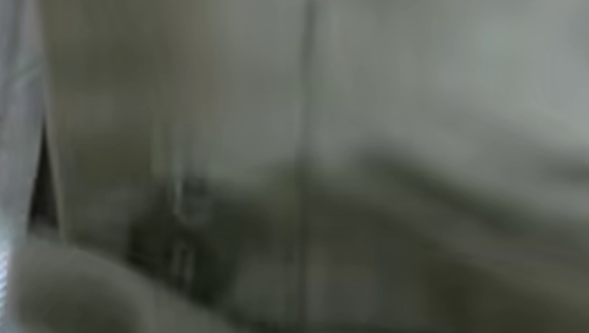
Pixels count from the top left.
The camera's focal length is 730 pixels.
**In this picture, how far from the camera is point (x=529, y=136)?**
4.8 inches from the camera.

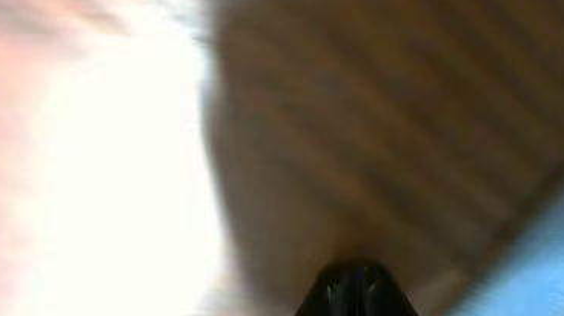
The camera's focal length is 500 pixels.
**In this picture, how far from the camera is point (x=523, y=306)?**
3.7 inches from the camera.

